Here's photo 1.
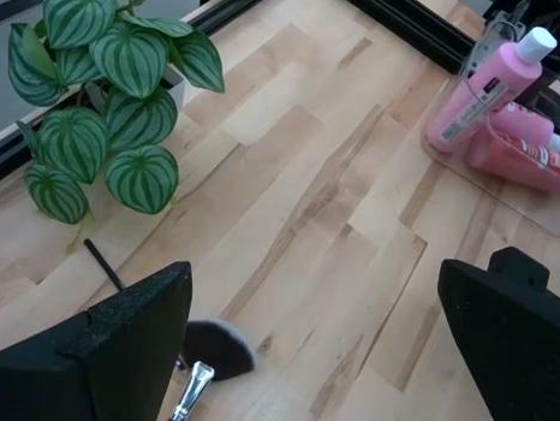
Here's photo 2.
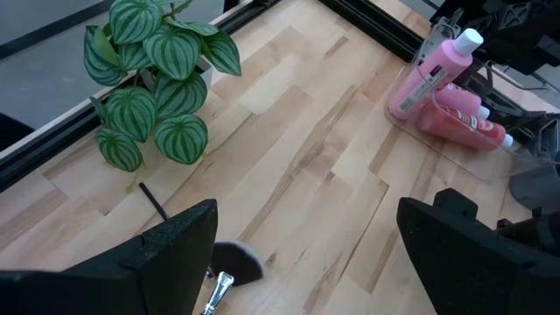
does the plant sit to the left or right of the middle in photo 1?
left
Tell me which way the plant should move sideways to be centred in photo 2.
right
